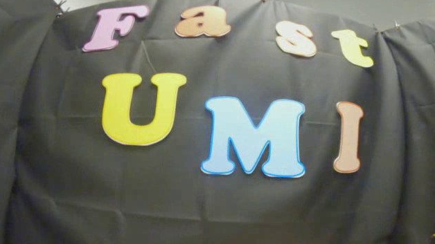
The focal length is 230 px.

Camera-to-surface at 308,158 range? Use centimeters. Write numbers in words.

eighty-four centimetres

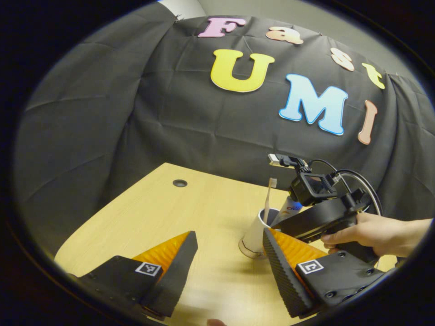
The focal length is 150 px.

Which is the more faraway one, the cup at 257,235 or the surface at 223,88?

the surface at 223,88

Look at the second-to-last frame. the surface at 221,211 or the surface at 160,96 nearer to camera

the surface at 221,211

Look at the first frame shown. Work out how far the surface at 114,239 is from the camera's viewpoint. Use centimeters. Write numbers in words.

seventy-two centimetres

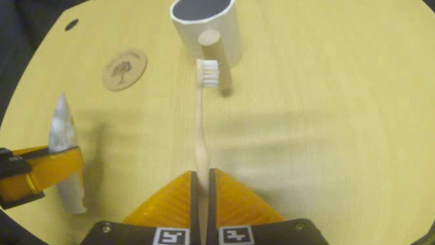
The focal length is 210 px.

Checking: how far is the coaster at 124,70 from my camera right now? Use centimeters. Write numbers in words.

thirty-one centimetres

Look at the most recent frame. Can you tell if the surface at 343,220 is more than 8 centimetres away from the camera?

yep

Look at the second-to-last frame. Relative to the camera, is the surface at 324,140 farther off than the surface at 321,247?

yep

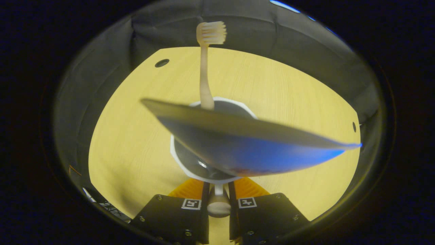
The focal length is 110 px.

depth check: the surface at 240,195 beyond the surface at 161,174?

nope

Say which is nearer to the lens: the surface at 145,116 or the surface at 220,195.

the surface at 220,195

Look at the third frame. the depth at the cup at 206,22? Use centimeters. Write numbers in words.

nineteen centimetres

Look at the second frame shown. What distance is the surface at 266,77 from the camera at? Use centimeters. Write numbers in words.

sixty-seven centimetres

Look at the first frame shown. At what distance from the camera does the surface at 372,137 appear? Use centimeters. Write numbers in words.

eighty-eight centimetres

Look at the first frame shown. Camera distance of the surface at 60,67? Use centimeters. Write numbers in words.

ninety-four centimetres

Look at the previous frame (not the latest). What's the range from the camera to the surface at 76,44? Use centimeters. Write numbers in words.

thirty-eight centimetres

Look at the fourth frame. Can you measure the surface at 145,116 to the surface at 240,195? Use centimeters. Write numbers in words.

twenty-three centimetres

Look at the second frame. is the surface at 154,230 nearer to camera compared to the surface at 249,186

yep

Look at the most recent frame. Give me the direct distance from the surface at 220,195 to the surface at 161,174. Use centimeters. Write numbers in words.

thirteen centimetres

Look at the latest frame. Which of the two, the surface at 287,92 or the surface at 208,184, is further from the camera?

the surface at 287,92

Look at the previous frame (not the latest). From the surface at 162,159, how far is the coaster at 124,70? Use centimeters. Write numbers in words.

eighteen centimetres

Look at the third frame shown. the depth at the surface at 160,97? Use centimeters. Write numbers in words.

twenty-eight centimetres

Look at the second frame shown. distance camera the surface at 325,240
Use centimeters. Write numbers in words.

fifteen centimetres

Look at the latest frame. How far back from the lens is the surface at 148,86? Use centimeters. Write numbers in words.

twenty-three centimetres

